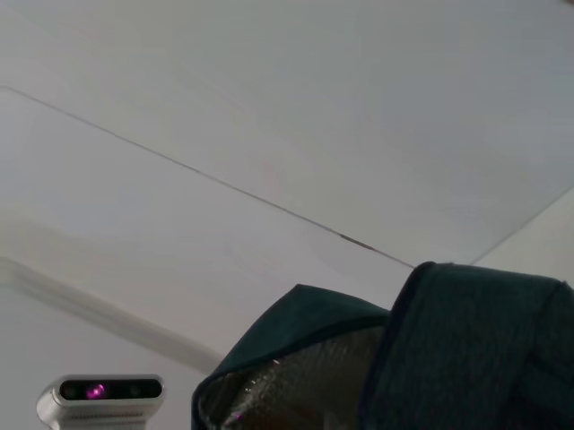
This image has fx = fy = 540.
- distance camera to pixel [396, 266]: 672mm
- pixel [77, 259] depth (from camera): 1075mm
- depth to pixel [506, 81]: 420mm
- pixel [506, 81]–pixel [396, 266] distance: 303mm
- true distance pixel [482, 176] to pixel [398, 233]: 140mm
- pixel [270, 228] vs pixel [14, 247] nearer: pixel [270, 228]
